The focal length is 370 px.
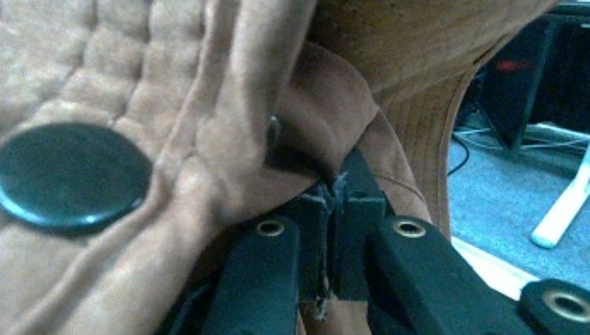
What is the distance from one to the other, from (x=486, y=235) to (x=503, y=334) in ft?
4.820

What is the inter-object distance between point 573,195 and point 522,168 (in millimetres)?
241

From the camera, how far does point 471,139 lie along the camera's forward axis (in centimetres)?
190.2

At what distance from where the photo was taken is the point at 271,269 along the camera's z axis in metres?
0.063

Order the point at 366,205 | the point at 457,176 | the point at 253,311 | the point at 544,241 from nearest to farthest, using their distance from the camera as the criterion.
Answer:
the point at 253,311 → the point at 366,205 → the point at 544,241 → the point at 457,176

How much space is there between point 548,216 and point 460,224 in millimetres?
301

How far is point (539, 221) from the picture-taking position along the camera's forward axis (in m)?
1.392

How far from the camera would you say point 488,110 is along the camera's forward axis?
1811 mm

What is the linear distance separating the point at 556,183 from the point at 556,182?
0.42 inches

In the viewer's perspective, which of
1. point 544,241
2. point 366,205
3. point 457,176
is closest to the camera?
point 366,205

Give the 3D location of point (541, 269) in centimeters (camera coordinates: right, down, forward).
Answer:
(77.8, 32.1, 121.4)

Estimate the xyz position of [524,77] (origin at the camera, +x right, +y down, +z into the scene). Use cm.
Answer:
(86.4, -34.1, 142.1)

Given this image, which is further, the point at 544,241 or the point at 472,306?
the point at 544,241

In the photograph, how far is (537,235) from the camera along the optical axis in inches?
51.12

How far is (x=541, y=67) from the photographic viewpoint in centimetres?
132.0

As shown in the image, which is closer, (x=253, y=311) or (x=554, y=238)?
(x=253, y=311)

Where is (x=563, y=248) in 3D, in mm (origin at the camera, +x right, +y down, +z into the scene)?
(894, 270, 1280)

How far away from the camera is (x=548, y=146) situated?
173.9 cm

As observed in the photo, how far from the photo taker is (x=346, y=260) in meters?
0.083

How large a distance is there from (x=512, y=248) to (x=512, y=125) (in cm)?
54.7

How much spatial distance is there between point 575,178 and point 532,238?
0.373 meters

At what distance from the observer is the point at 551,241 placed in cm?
127.5
